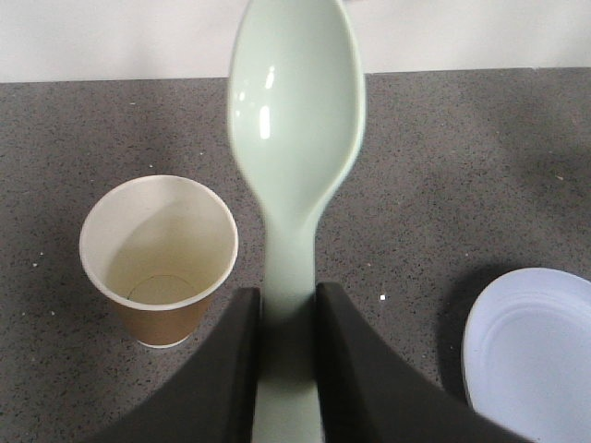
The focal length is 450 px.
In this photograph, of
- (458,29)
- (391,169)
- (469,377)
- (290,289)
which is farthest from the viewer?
(458,29)

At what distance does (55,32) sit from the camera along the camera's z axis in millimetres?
422

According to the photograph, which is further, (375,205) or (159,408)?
(375,205)

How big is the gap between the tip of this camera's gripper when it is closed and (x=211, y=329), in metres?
0.260

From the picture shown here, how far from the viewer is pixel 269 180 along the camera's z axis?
0.117 metres

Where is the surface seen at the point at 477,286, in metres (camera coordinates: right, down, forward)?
(0.180, 0.084, 0.439)

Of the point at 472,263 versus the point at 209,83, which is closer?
the point at 472,263

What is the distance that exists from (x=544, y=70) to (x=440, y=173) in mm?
304

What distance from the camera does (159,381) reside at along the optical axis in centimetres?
33.4

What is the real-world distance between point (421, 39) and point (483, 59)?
4.81 inches

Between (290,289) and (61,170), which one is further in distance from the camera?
(61,170)

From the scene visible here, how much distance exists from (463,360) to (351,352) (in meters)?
0.321

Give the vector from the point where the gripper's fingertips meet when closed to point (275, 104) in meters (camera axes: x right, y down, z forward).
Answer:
(-0.004, -0.055, 0.001)

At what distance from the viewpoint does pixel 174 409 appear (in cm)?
6.6

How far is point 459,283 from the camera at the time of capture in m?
0.436

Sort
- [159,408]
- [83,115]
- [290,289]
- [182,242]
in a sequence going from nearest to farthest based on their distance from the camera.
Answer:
1. [159,408]
2. [290,289]
3. [182,242]
4. [83,115]

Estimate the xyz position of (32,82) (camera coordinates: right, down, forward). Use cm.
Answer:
(-25.7, -11.6, 45.7)

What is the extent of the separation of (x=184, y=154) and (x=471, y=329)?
0.305 meters

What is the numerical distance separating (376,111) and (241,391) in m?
0.510

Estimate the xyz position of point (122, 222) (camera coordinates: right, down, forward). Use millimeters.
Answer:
(-104, 15, 285)

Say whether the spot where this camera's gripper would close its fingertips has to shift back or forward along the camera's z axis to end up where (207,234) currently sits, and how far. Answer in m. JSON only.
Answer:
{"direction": "forward", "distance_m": 0.177}

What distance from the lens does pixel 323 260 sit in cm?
42.1

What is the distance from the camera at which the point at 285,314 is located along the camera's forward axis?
0.346 ft

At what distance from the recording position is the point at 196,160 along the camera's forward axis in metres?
0.451

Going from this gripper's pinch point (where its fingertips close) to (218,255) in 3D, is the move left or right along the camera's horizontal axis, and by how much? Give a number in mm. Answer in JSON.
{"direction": "left", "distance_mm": 45}

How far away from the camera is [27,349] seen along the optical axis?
1.072 ft

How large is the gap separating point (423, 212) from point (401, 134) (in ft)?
0.355
